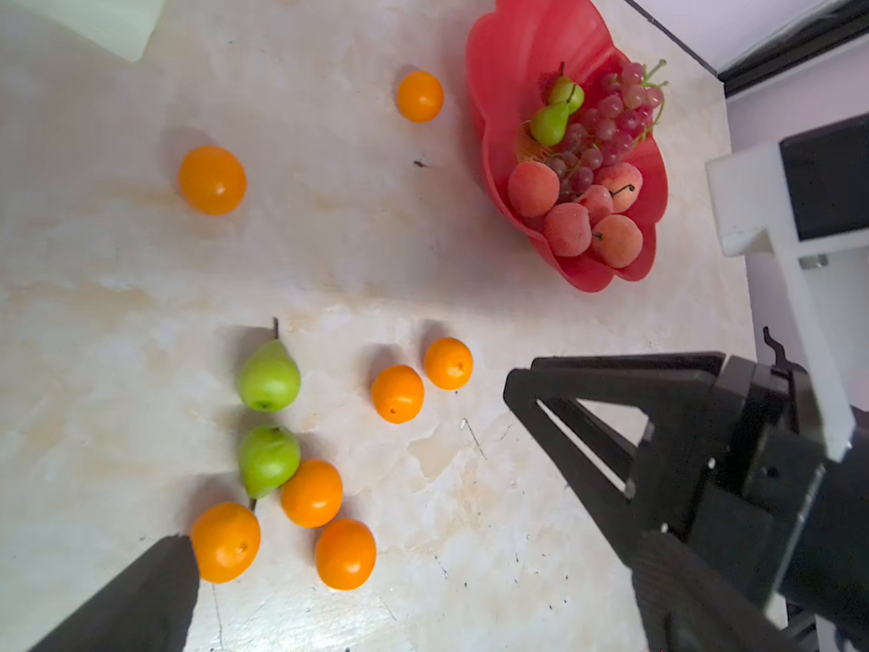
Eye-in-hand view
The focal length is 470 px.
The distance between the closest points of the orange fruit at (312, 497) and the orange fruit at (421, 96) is 22 cm.
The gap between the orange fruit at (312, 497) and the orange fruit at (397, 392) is 4 cm.
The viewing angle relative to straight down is 38 deg.
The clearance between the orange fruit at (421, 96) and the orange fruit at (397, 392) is 16 cm.
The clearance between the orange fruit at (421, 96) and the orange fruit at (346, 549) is 25 cm.
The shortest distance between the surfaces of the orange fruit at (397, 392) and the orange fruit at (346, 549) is 5 cm.
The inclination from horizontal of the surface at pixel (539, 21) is 48 deg.
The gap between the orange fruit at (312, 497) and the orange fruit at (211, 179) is 13 cm.
